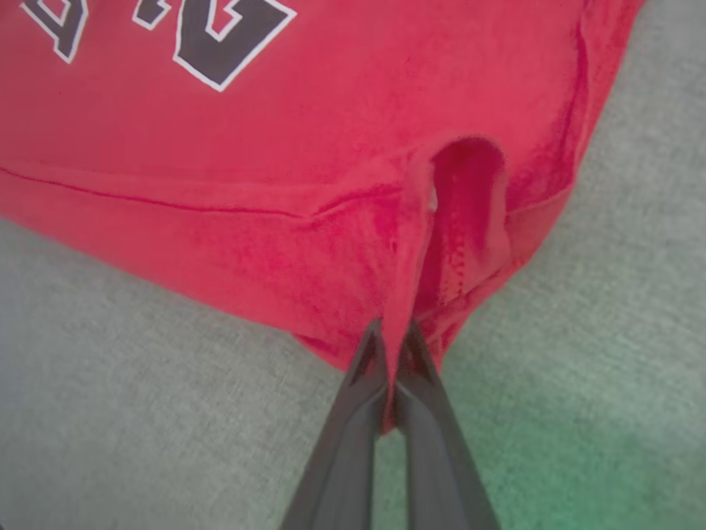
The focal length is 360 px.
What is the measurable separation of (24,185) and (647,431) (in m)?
0.238

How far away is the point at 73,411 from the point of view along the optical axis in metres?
0.142

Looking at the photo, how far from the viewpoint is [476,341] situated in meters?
0.105

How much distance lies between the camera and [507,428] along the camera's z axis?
0.323 feet

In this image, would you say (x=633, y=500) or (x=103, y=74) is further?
(x=103, y=74)

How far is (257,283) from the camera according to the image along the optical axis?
120mm

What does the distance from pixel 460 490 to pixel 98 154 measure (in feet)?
0.555

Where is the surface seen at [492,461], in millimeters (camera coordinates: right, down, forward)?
(39, 55, 98)

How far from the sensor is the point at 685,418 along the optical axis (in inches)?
3.46

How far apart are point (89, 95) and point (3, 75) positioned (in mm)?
62

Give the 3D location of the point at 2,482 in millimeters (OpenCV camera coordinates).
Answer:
(-139, 86, 147)

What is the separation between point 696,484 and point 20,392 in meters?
0.233

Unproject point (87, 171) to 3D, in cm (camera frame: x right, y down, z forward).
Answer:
(-10.3, -3.6, 14.8)

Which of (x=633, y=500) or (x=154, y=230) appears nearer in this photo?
(x=633, y=500)

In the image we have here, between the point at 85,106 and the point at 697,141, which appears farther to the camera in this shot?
the point at 85,106

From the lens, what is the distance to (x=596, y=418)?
9.3 centimetres

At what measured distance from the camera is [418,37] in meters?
0.121

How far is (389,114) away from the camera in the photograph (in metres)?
0.119

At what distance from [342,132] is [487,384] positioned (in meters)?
0.093

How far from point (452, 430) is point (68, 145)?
179 millimetres

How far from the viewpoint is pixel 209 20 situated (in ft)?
0.493
